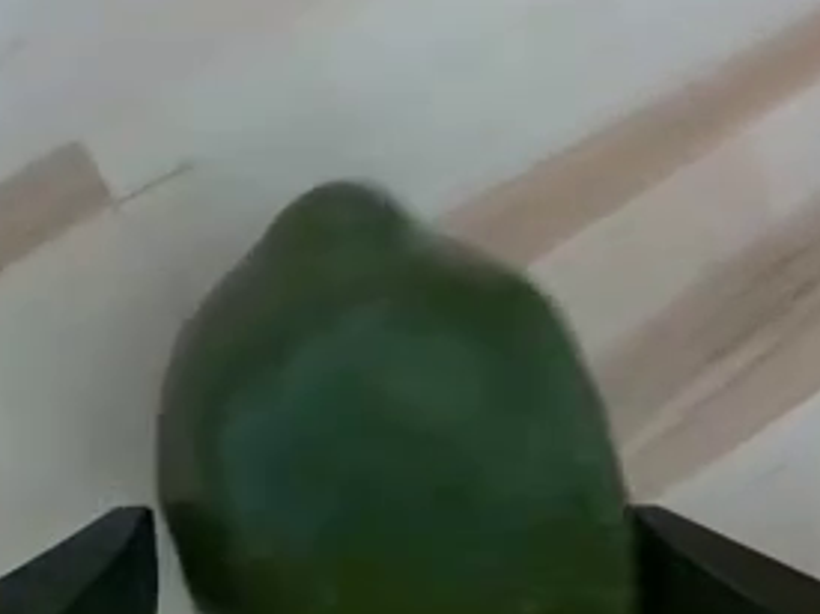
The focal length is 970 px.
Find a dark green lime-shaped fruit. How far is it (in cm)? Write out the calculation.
Pixel: (392, 478)
Endpoints: (193, 589), (612, 453)
Apparent span = sqrt((612 - 193)^2 + (589 - 453)^2) = 441 px
Actual span ≈ 4.6 cm
Distance = focal length * actual span / apparent span = 970 * 4.6 / 441 = 10.1 cm
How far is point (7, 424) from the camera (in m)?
0.121
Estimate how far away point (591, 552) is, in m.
0.094
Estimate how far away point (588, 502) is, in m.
0.096
